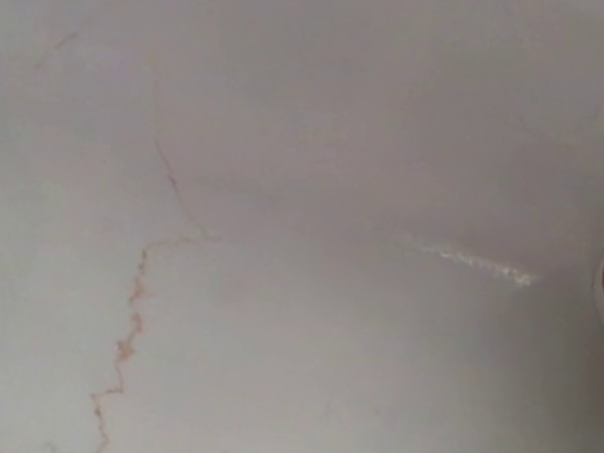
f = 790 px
Along the viewing direction, how far away is the point at (446, 337)? Reply in plain English.
Approximately 12.3 in.
I need the actual distance from the point at (458, 339) to the point at (302, 317), not the on-screen one. Reply in plain English.
I get 2.5 in.
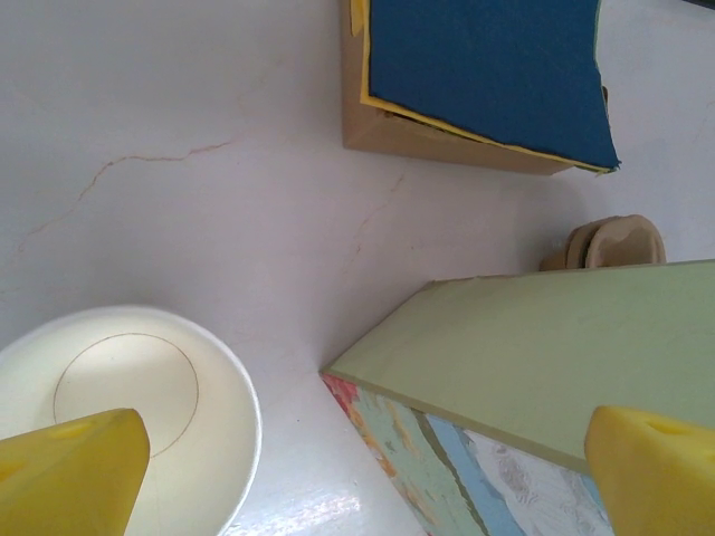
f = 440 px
Along the viewing direction, how far away is the point at (562, 260)? Reply in plain English.
Approximately 14.4 in.
I need the actual distance from the point at (327, 118) to the point at (37, 467), not the on-screen one. Reply in plain English.
I get 10.7 in.
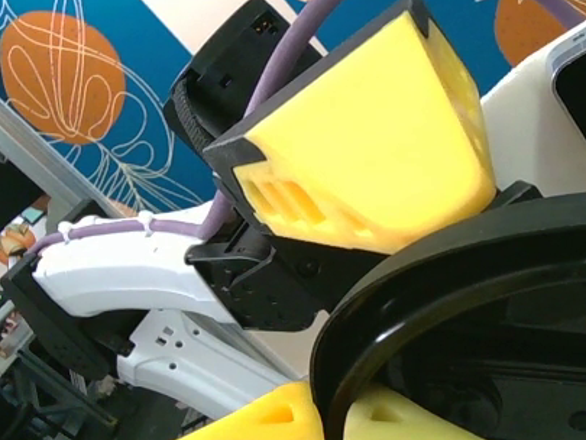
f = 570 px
Along the viewing direction, how far away is the point at (443, 193)? Reply in plain English.
Approximately 3.1 in.
I need the actual distance from the point at (443, 193) to the point at (230, 358), not the on-screen one. Reply in plain English.
I get 16.6 in.
